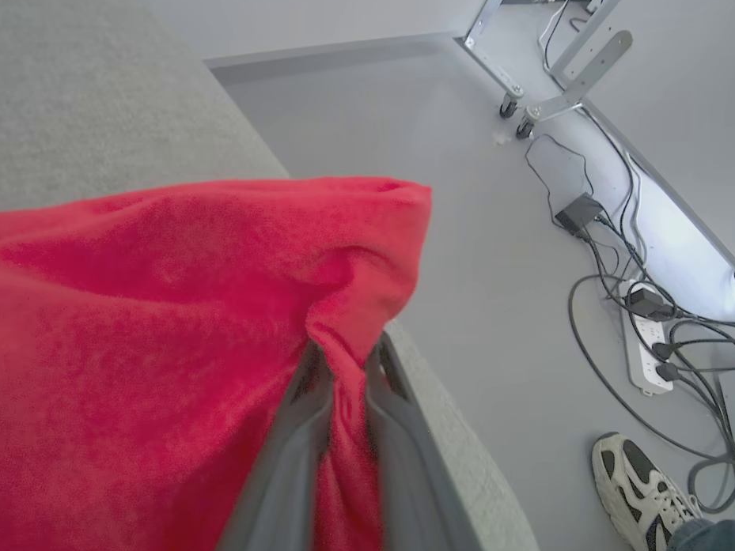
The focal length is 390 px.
<question>Say how much deeper pixel <458, 311> sits than pixel <30, 182>. Measure in m. Number only.</question>
<answer>0.493</answer>
<question>How much extra distance from the camera does pixel <639, 433> have compared with pixel <68, 35>? Measure in m. Number only.</question>
<answer>0.450</answer>
<question>Which one is more distant from the lens: pixel <624, 243> or pixel <141, 69>?</question>
<answer>pixel <624, 243></answer>
<question>Camera-to-pixel <650, 325> range? Measure in m. Number only.</question>
<answer>0.815</answer>
<question>Give me the direct distance from pixel <141, 69> to pixel <650, 325>. Measure in m. Number only.</question>
<answer>0.945</answer>
